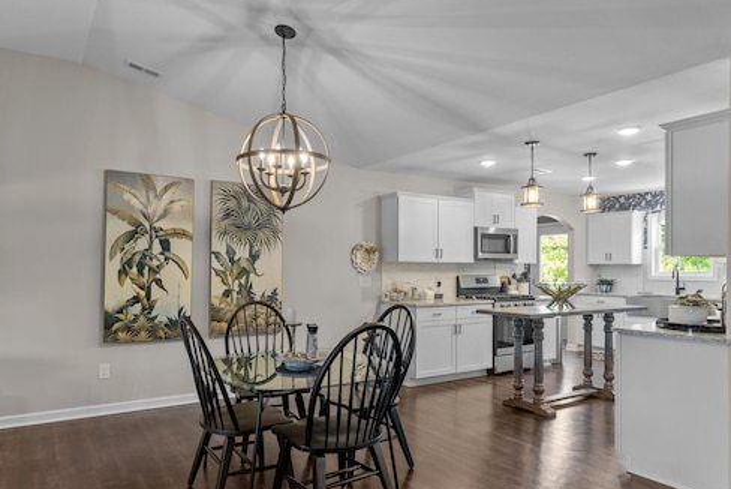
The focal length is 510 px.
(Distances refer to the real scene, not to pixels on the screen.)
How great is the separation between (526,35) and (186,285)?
3443 mm

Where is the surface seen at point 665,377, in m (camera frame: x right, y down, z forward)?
(1.80, 0.80, 3.21)

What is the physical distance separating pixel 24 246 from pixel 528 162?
5.02m

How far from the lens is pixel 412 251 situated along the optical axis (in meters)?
6.05

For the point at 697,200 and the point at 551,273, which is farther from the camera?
the point at 551,273

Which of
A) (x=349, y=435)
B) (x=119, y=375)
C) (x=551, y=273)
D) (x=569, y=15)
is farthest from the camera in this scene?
(x=551, y=273)

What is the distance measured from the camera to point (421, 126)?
4711 mm

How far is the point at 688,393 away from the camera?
10.2 ft

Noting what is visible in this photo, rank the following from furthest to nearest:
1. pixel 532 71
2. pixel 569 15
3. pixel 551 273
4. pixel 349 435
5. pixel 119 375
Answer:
pixel 551 273 → pixel 119 375 → pixel 532 71 → pixel 569 15 → pixel 349 435

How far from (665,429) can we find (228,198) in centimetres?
393

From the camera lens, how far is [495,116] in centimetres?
429

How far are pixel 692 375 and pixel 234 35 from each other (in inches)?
144

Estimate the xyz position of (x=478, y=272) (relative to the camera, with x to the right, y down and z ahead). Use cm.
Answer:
(154, 39, 713)

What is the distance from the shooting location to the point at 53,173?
413 cm

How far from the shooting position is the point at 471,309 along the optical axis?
20.0 ft

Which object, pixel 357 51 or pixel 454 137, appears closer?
pixel 357 51

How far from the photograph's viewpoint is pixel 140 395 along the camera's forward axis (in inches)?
176

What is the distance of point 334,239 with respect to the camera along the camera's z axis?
225 inches

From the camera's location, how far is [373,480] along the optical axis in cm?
311

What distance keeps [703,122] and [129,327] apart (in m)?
4.52

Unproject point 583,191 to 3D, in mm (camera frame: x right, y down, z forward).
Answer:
(3174, -772, 7794)

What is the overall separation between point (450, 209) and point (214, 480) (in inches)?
172
